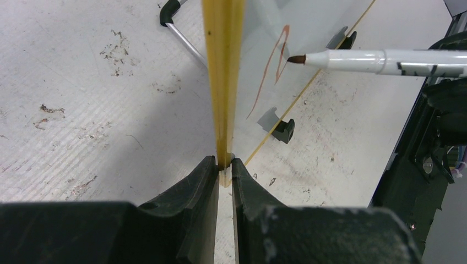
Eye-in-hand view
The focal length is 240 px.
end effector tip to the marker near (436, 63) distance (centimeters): 11.1
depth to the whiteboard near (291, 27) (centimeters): 28.0
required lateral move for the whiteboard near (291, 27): right
